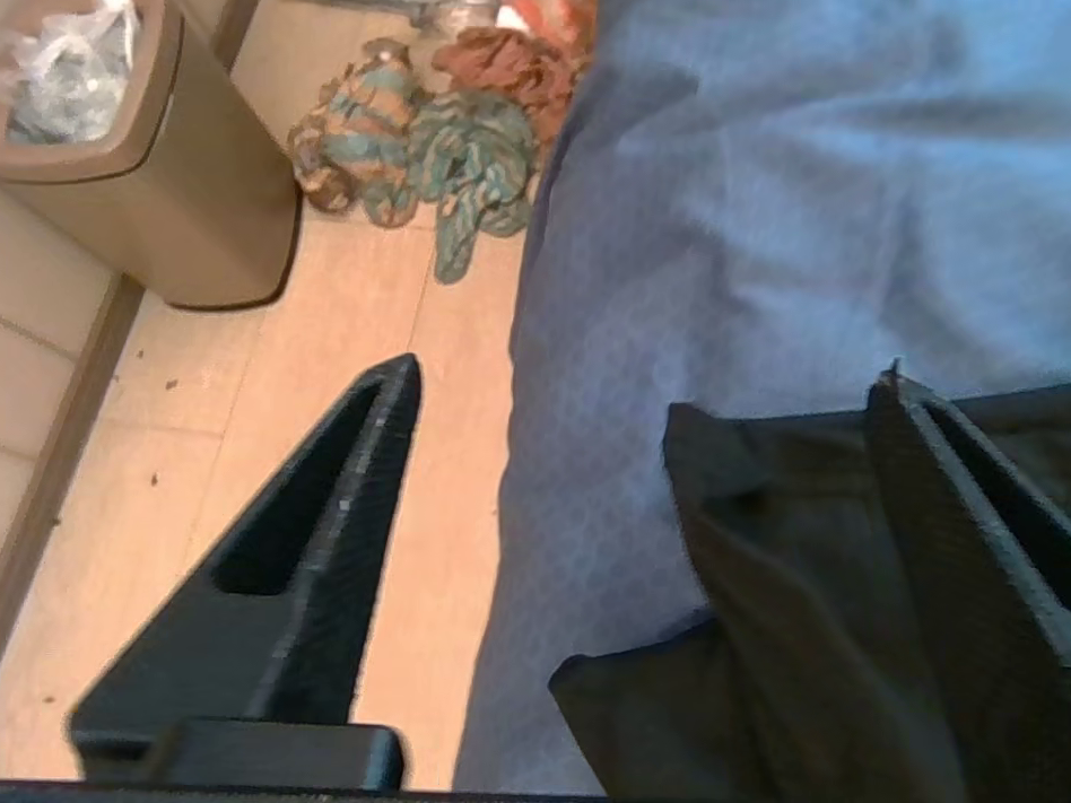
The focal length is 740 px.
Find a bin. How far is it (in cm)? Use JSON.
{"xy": [145, 182], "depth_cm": 72.9}
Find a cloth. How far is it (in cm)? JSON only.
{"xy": [786, 577], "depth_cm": 18.5}
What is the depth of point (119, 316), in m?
0.944
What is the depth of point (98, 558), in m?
0.853
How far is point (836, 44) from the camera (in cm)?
25.3
